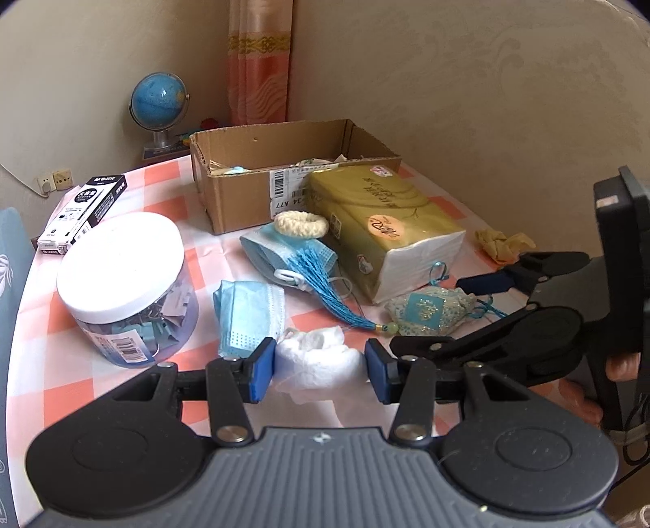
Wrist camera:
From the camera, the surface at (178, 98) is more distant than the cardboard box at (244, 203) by 53.5 centimeters.
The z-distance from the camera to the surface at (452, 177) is 40.8 centimeters.
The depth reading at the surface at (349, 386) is 12.9 centimeters.
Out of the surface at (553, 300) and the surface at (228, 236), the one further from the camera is the surface at (228, 236).
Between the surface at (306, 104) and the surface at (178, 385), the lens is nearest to the surface at (178, 385).
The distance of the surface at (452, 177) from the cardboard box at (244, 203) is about 30.8 centimeters.
